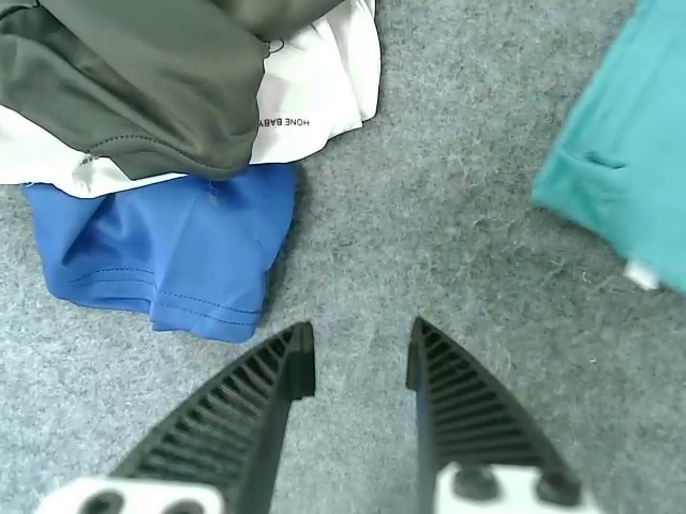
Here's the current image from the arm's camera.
teleop here, will the blue shirt at (x=172, y=257) fit between the pads at 50 millimeters open? Return JSON.
Answer: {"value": false}
Which one is more in the foreground, the dark olive shirt at (x=129, y=86) or the white shirt at (x=323, y=96)? Return JSON.
Answer: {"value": "dark olive shirt"}
Give me a length estimate for the blue shirt at (x=172, y=257). (in mm) Return JSON.
Answer: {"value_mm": 122}
Find the real distance, not the image one, between the dark olive shirt at (x=129, y=86) and the blue shirt at (x=172, y=257). (in mm) Return JSON.
Answer: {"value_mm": 78}
